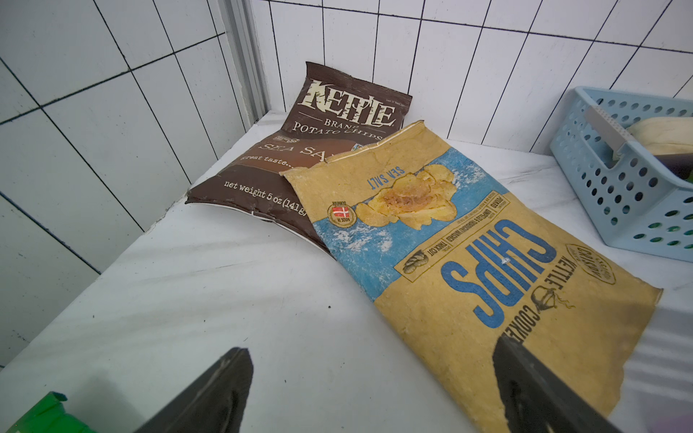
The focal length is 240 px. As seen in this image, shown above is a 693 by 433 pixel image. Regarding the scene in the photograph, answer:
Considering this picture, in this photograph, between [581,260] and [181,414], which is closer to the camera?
[181,414]

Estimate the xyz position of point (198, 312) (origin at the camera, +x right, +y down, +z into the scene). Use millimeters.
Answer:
(-116, 65, 177)

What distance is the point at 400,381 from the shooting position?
158 mm

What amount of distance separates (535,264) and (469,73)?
26.3 cm

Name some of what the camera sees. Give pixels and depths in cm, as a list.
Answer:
- Kettle bag (329, 150): 28.2 cm
- blue-label bag (468, 262): 19.7 cm

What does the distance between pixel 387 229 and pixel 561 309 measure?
0.139m

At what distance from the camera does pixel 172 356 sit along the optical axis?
0.158m

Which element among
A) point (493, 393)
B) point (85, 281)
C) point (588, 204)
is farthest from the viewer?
point (588, 204)

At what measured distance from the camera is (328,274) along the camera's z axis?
0.669 ft

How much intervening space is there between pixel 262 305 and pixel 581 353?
0.220 metres

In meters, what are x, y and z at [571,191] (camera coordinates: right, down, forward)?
(0.266, -0.031, 0.303)

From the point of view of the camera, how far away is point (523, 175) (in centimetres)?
31.8

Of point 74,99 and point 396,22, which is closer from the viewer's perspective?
point 74,99

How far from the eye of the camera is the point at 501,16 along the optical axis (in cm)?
29.6

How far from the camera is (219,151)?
0.359m

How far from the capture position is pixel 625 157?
0.769 ft

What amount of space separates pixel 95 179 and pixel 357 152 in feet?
0.803

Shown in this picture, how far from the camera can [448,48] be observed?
0.326 metres
